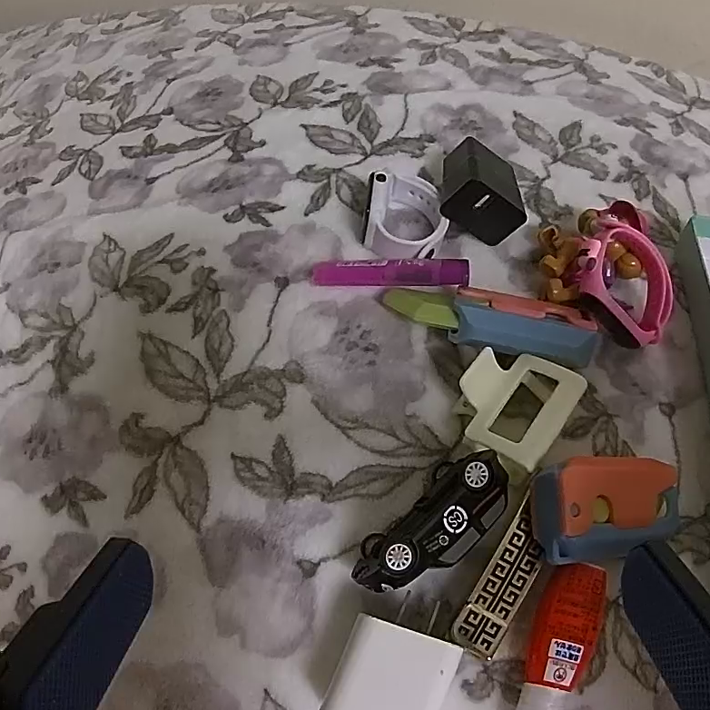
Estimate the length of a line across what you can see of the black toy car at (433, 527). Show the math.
Real size ≈ 6.9 cm
Opposite edges: (372, 591), (498, 461)
Size in the image = sqrt((498 - 372)^2 + (591 - 461)^2) = 181 px
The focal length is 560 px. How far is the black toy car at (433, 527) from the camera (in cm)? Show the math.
Depth = focal length * real size / size in the image = 560 * 6.9 / 181 = 21.3 cm
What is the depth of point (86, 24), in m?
0.501
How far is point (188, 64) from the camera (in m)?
0.422
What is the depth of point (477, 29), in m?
0.439
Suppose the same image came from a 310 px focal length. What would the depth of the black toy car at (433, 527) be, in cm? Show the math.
Depth = focal length * real size / size in the image = 310 * 6.9 / 181 = 11.8 cm
